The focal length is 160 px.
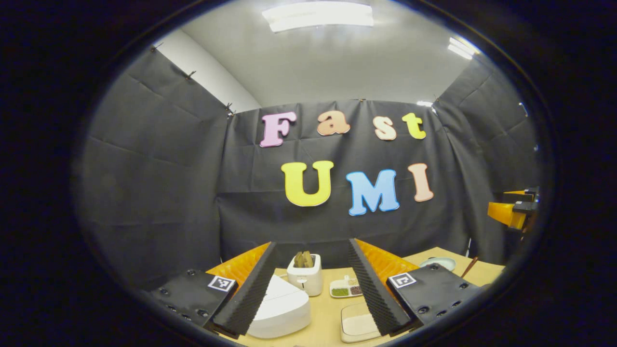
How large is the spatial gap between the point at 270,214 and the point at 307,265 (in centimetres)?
48.3

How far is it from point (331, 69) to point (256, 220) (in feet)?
8.100

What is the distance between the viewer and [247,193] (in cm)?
100.4

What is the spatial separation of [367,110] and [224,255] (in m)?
1.700

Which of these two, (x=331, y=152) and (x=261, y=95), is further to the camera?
(x=261, y=95)

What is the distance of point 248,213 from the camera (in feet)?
3.159

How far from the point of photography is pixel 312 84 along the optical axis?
2.236 meters

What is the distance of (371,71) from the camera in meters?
1.690

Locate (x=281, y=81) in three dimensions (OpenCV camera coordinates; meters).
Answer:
(-0.493, -1.859, 2.181)

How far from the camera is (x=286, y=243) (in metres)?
0.889

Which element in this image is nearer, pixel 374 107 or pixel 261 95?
pixel 374 107

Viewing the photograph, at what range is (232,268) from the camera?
8.5 centimetres

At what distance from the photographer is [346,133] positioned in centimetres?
103.7

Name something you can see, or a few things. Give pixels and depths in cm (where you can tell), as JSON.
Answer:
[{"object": "toaster", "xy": [304, 279], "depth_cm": 47.7}, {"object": "white rice cooker", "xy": [282, 308]}, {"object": "small divided tray", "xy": [346, 288], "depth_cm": 50.1}, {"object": "table", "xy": [328, 308]}, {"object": "shallow dish", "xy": [359, 324]}]

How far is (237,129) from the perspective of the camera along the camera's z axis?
1220mm

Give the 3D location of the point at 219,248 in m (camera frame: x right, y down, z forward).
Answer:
(-0.694, 0.641, 0.913)

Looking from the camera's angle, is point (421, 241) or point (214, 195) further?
point (214, 195)

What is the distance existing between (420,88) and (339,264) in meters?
3.016
